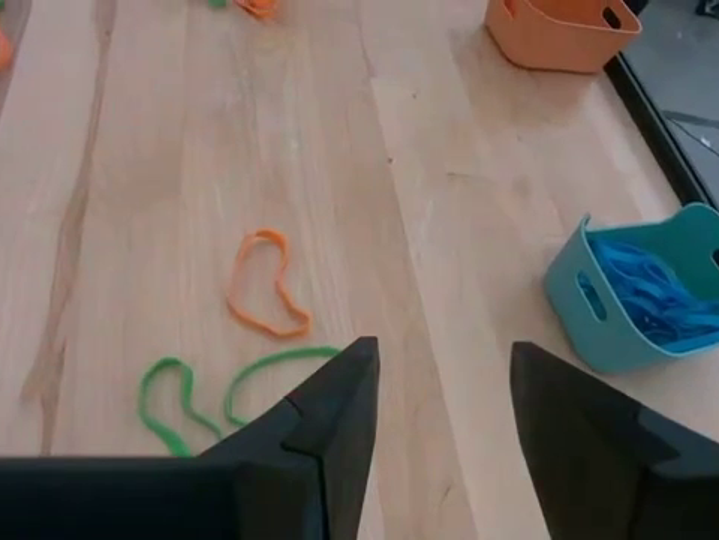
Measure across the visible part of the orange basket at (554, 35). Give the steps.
True size ≈ 14.8 cm
Edge pixels: (493, 36), (634, 36)
Size in the image = 634 - 493 = 141 px
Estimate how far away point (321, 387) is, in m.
0.08
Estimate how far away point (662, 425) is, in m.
0.07
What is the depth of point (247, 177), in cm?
30.7
